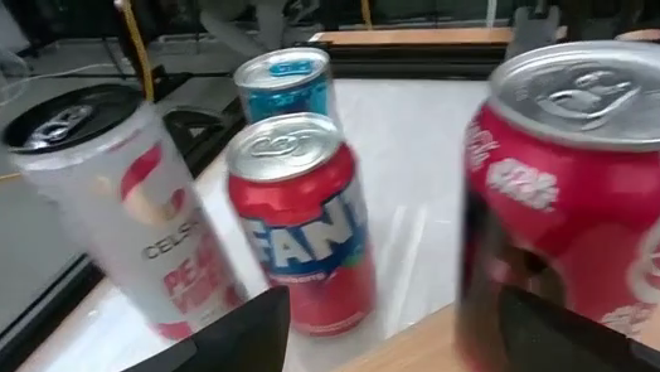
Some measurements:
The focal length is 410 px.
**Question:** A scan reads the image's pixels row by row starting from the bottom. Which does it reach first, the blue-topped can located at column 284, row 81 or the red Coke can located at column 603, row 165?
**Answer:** The red Coke can.

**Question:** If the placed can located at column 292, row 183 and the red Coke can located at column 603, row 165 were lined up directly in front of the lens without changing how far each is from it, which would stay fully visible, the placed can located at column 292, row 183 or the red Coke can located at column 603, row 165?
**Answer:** The red Coke can.

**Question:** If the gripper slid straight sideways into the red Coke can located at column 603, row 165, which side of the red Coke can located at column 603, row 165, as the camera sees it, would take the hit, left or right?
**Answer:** Left.

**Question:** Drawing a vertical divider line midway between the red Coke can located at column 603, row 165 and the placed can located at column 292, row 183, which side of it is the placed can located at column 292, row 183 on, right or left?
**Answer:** Left.

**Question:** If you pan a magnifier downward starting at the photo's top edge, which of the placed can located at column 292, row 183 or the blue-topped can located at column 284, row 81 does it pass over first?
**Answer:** The blue-topped can.

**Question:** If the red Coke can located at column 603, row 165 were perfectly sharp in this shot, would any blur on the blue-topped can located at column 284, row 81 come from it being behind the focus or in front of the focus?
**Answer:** Behind the focus.

